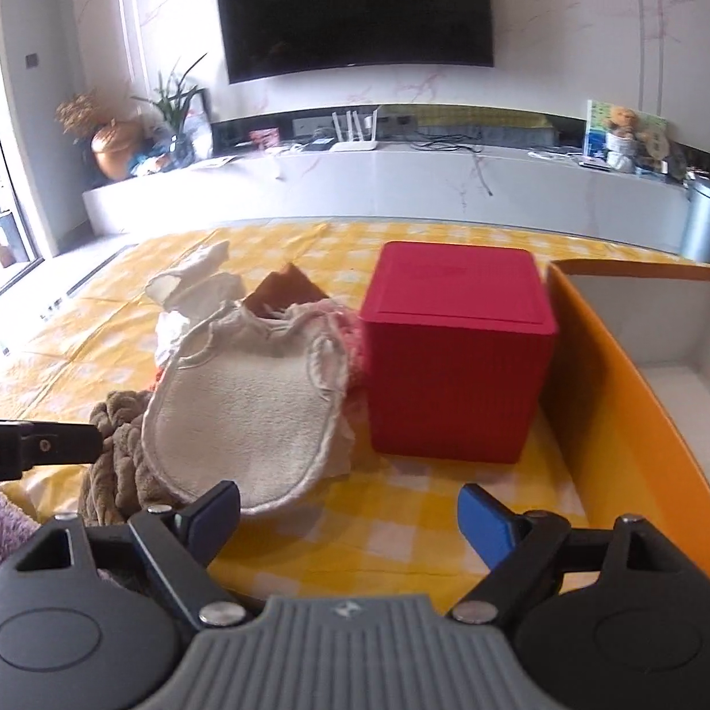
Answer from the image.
### What's the depth to the brown towel at column 118, row 454 (centimetres)? Just the number.
25.2

### What's the depth to the open orange box at column 701, row 402 (centimetres)? Just the number.
30.5

### What's the depth to the brown block at column 282, row 288 (centimetres)? Just the number.
39.0

### What's the depth to the cream terry mitt at column 242, row 414 (centimetres)? Just the number.
26.0

### What's the depth to the white cloth at column 190, row 282 (centimetres)? Just the number.
32.3

### What's the depth to the red box at column 454, row 357 (centimetres)? Just the number.
23.7

